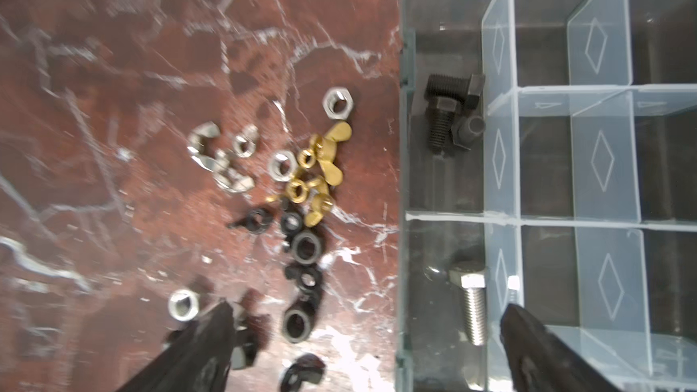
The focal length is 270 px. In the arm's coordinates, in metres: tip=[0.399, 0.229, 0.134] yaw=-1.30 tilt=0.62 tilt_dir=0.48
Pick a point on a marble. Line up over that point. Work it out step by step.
Marble: at (162, 25)
Where the gripper would land: (384, 252)
Error right in the image ~ -0.212 m
Error up in the image ~ 0.198 m
Image right, in the arm's axes = (cos(yaw), sin(yaw)) = (cos(-1.30), sin(-1.30)) = (0.267, -0.964)
Image up, in the arm's axes = (-sin(yaw), cos(yaw)) = (0.964, 0.267)
Move = error right * image right + error up * image up = -0.212 * (0.267, -0.964) + 0.198 * (0.964, 0.267) = (0.134, 0.257) m
Goal = tip + move = (0.399, 0.229) + (0.134, 0.257) = (0.533, 0.486) m
Distance to move = sqrt(0.134**2 + 0.257**2) = 0.290 m
Lined up before moving (within 0.02 m)? 0.290 >= 0.02, so no
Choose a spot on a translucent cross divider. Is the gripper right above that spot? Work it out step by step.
Translucent cross divider: at (645, 361)
Where the gripper would land: (384, 252)
Error right in the image ~ 0.138 m
Error up in the image ~ -0.039 m
Image right, in the arm's axes = (cos(yaw), sin(yaw)) = (cos(-1.30), sin(-1.30)) = (0.267, -0.964)
Image up, in the arm's axes = (-sin(yaw), cos(yaw)) = (0.964, 0.267)
Move = error right * image right + error up * image up = 0.138 * (0.267, -0.964) + (-0.039) * (0.964, 0.267) = (-0.001, -0.143) m
Goal = tip + move = (0.399, 0.229) + (-0.001, -0.143) = (0.398, 0.086) m
Distance to move = sqrt((-0.001)**2 + (-0.143)**2) = 0.143 m
Lined up (within 0.02 m)? 0.143 >= 0.02, so no
